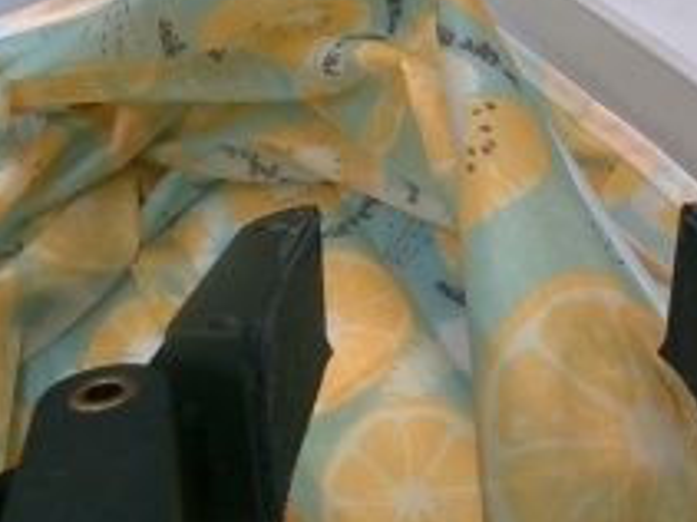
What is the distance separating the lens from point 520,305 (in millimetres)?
104

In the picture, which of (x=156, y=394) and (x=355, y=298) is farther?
(x=355, y=298)

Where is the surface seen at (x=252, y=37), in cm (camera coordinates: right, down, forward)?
(-2.4, -5.7, 18.7)

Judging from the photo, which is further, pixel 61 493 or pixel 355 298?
pixel 355 298

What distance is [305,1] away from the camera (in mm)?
173

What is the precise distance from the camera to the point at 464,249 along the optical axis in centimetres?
11.4

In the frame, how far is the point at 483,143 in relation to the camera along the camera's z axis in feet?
0.384

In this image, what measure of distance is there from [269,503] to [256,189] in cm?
18.3

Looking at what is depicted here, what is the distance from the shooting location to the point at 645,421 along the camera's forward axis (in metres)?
0.096

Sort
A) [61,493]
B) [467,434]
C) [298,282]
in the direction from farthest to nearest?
[467,434], [298,282], [61,493]

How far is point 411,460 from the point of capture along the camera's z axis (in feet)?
0.606

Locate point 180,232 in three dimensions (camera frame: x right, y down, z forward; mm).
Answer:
(-55, -10, 252)

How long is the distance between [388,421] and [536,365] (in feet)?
0.324

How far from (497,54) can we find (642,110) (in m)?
0.104

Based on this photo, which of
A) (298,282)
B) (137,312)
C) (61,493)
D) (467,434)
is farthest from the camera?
(137,312)

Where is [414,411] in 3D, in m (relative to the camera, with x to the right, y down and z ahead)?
(0.018, 0.040, 0.191)

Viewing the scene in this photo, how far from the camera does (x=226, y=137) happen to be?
23.2 centimetres

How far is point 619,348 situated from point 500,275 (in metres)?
0.020

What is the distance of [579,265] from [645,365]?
0.060ft

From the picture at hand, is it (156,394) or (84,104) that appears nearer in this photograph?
(156,394)

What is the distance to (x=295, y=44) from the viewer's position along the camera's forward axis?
0.188 meters

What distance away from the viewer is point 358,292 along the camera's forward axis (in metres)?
0.218
